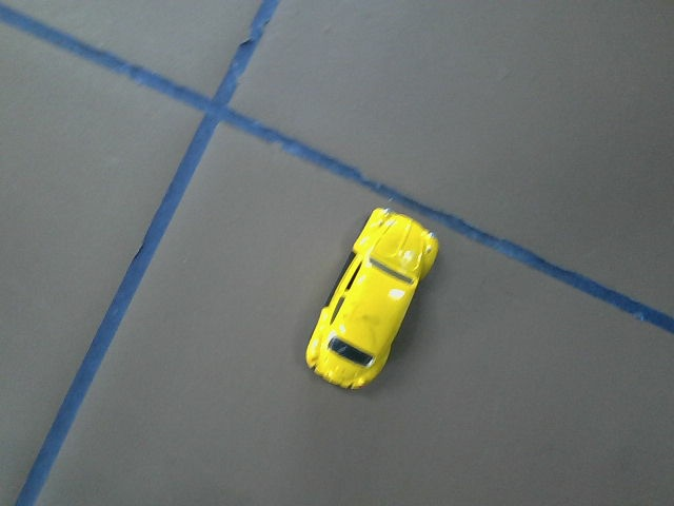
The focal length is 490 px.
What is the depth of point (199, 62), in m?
0.314
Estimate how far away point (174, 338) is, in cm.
29.5
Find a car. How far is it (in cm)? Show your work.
Position in the image: (394, 252)
Opposite edges: (332, 381), (410, 218)
Size in pixels = √((410 - 332)² + (381 - 218)²) = 181 px
Actual size ≈ 10.8 cm
Distance from the camera = focal length × actual size / size in pixels = 490 × 10.8 / 181 = 29.2 cm
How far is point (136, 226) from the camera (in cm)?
29.9
